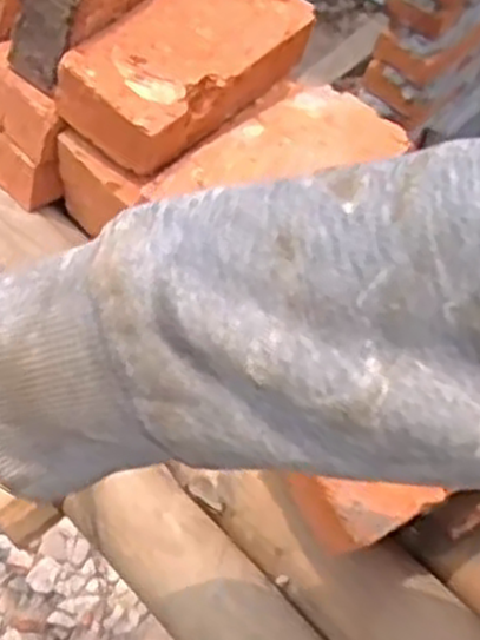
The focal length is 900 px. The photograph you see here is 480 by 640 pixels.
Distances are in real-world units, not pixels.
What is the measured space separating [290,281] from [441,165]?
4.7 cm

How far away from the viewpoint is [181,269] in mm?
242

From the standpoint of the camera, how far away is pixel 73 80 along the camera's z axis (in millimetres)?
510

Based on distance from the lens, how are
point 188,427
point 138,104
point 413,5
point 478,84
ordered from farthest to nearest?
point 478,84 → point 413,5 → point 138,104 → point 188,427

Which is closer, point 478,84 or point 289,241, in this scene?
point 289,241

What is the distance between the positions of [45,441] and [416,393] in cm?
11.5

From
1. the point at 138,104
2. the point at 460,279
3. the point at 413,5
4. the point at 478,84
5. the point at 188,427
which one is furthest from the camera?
the point at 478,84

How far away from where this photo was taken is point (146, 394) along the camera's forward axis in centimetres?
24.7

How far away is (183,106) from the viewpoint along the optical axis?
505mm

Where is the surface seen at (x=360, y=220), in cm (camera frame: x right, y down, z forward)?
(2.9, -2.5, 22.8)

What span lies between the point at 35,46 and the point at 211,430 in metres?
0.358

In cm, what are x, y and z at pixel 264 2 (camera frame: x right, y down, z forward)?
(1.6, -20.3, 56.6)

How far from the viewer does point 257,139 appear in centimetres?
54.2

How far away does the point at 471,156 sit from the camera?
0.229 metres

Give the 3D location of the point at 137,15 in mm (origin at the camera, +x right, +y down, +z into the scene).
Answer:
(-62, -186, 532)

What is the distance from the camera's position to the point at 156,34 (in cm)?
52.9

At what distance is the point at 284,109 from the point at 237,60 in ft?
0.158

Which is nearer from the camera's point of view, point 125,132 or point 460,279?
point 460,279

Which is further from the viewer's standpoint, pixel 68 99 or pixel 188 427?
pixel 68 99

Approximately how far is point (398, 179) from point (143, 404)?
91mm

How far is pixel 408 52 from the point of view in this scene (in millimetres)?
1156

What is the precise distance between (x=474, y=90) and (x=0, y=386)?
4.114ft

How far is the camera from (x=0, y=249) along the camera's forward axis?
1.977ft
